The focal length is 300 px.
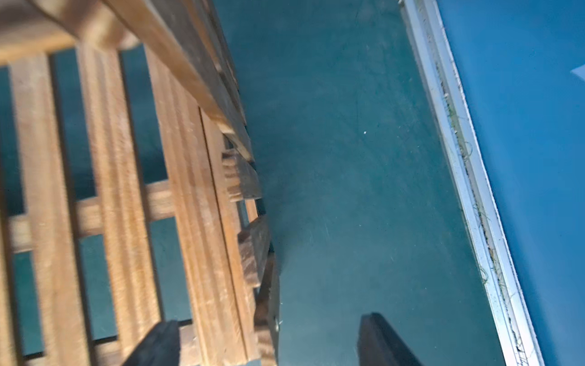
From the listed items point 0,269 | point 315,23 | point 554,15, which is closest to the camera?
point 0,269

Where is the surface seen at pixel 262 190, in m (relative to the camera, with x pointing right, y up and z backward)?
(-0.032, -0.006, -0.308)

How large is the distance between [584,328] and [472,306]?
88 mm

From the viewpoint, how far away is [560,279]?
0.32 meters

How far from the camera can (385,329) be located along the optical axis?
0.291 ft

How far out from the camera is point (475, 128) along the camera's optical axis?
35.6 centimetres

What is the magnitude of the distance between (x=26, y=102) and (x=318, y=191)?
0.24 metres

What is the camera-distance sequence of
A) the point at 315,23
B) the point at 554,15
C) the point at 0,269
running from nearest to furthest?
the point at 0,269 < the point at 554,15 < the point at 315,23

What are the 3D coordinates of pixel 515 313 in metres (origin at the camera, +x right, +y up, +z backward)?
(0.209, -0.116, -0.327)

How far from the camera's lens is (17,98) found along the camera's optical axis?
151 millimetres

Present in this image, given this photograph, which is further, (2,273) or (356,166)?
(356,166)

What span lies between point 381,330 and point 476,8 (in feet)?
1.18

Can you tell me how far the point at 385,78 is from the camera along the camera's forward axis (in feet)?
1.07

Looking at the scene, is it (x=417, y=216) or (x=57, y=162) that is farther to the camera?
(x=417, y=216)

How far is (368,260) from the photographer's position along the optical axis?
0.31 m

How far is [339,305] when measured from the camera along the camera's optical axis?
30.7cm

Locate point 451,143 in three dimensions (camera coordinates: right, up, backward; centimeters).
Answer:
(15.5, 3.7, -32.8)

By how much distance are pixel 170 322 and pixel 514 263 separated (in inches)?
13.79

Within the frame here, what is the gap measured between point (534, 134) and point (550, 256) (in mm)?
107

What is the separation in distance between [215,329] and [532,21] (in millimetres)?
342

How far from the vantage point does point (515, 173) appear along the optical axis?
0.33 m

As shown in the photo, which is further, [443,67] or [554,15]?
[443,67]

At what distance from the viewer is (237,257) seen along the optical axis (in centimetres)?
15.0
